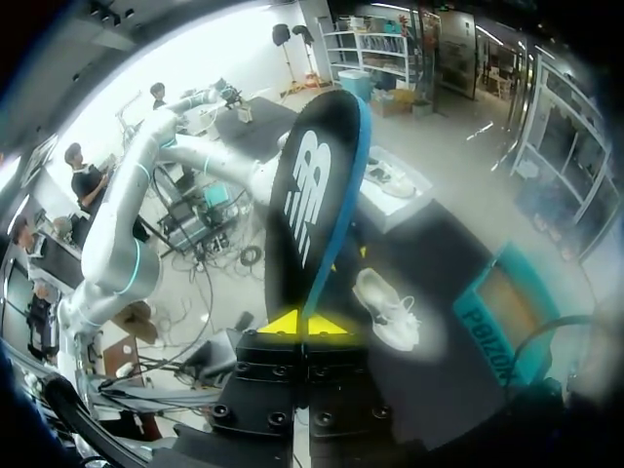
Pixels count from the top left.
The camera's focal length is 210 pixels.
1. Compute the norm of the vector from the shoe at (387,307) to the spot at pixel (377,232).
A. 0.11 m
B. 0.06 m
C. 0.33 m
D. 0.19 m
C
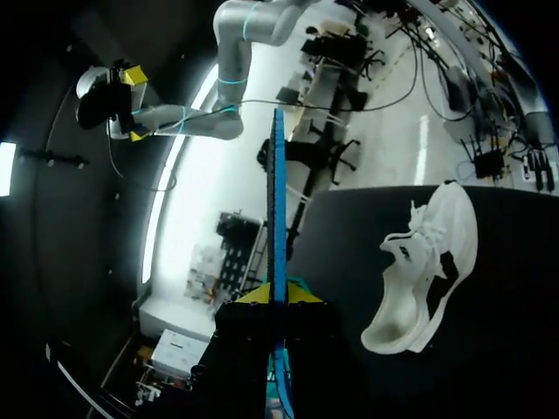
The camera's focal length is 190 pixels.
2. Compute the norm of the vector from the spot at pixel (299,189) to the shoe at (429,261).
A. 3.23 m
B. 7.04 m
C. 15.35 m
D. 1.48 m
A
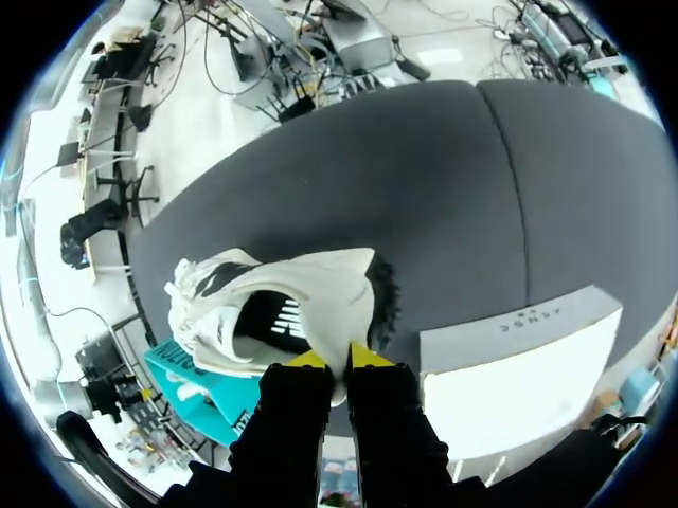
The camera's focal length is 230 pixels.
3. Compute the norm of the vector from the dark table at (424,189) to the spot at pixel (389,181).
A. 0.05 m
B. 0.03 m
A
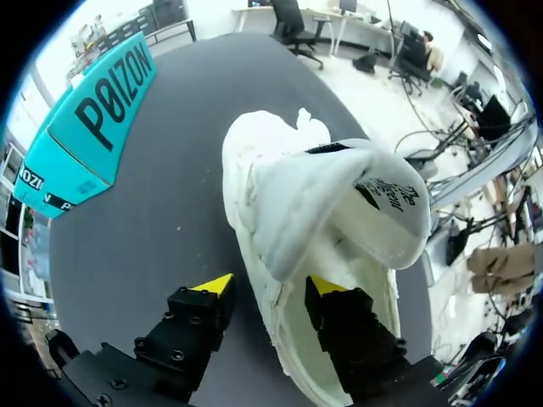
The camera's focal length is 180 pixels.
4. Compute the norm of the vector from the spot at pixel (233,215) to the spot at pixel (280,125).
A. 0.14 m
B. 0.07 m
A
